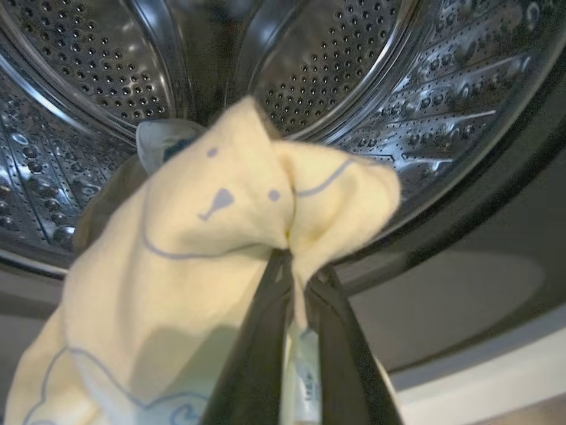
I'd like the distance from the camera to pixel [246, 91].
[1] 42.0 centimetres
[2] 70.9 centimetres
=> [1] 42.0 centimetres
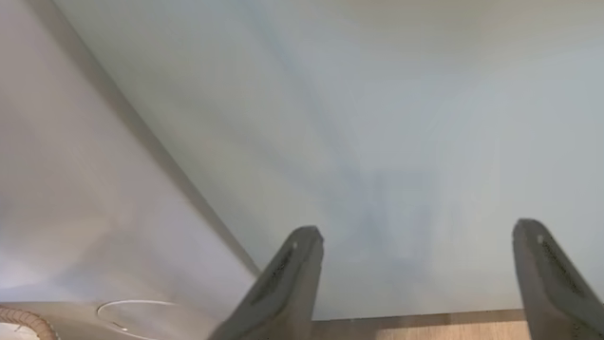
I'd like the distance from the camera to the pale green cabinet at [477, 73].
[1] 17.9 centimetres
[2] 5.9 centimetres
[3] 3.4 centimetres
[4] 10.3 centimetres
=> [1] 17.9 centimetres
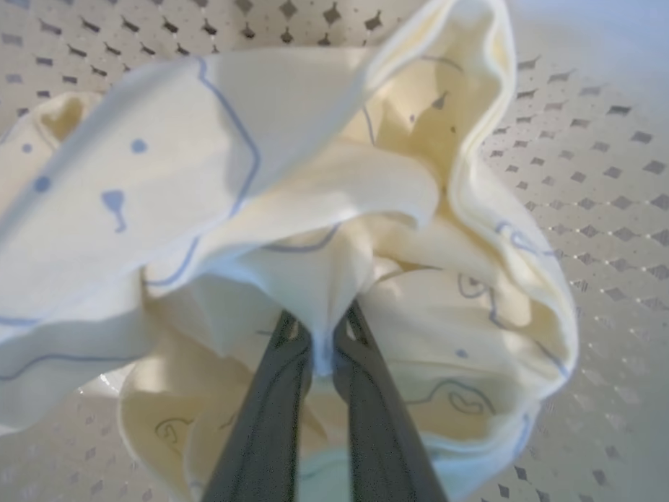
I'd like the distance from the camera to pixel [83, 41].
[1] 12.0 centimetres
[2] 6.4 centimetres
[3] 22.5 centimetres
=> [1] 12.0 centimetres
